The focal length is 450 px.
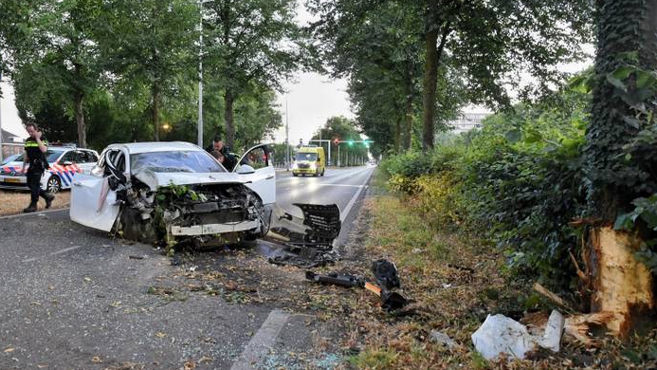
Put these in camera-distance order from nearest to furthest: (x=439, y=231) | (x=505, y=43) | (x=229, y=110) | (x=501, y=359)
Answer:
1. (x=501, y=359)
2. (x=439, y=231)
3. (x=505, y=43)
4. (x=229, y=110)

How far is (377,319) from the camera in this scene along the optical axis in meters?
4.18

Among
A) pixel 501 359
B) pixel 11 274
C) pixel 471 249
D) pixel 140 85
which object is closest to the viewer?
pixel 501 359

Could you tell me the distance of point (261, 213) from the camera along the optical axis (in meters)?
7.18

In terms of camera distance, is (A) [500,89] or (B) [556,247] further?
(A) [500,89]

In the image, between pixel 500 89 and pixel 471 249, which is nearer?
pixel 471 249

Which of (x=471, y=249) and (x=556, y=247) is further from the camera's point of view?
(x=471, y=249)

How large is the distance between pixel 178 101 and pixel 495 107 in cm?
2056

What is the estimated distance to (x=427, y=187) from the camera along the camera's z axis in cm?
986

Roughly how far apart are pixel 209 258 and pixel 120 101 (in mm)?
19692

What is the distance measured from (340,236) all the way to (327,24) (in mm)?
9273

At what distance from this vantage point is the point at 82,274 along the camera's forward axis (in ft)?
17.6

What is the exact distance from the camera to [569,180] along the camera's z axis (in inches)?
133

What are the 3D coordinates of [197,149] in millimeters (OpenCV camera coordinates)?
(-2485, -675, 8477)

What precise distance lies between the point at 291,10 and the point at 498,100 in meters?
16.8

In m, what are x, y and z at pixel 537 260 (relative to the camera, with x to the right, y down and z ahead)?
(1.66, 0.60, 3.63)

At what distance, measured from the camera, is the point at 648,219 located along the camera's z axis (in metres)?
2.62

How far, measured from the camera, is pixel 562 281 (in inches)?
143

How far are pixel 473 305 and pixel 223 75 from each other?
22867 millimetres

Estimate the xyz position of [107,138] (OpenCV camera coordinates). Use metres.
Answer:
(-20.39, -4.33, 41.04)

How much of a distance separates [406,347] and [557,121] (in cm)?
337

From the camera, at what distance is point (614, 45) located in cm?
324

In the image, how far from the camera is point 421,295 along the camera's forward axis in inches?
187
